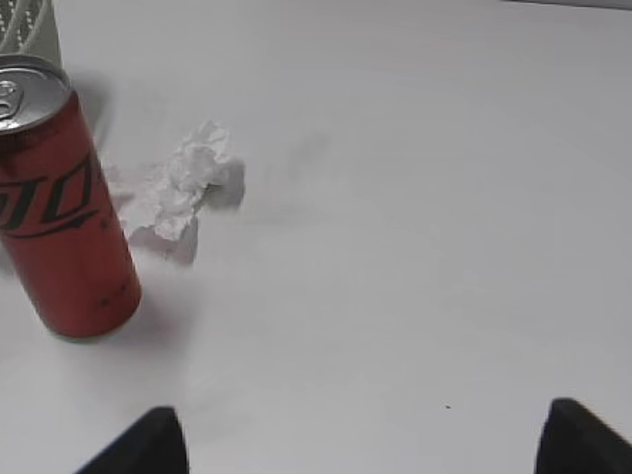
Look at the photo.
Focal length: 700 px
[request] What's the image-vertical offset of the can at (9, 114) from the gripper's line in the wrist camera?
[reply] Up by 30 millimetres
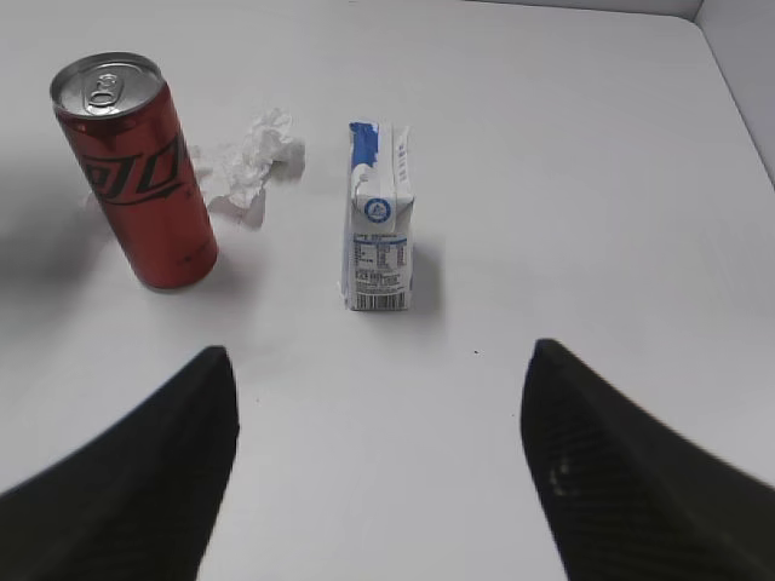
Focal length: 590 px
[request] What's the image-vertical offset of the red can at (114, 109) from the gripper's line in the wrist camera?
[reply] Up by 24 millimetres
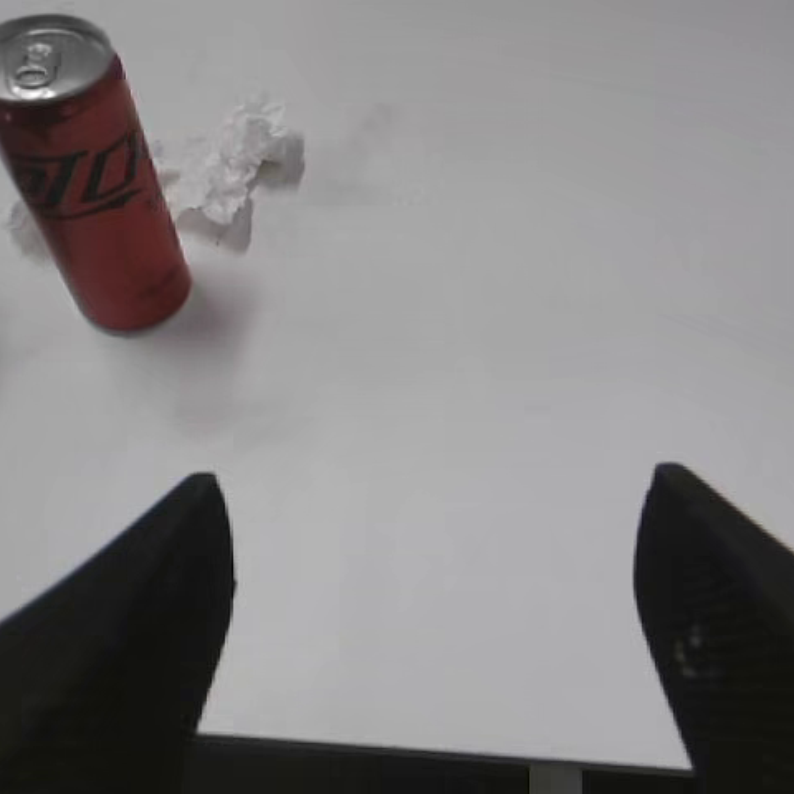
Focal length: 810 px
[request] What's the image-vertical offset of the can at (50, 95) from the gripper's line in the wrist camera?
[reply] Up by 40 millimetres
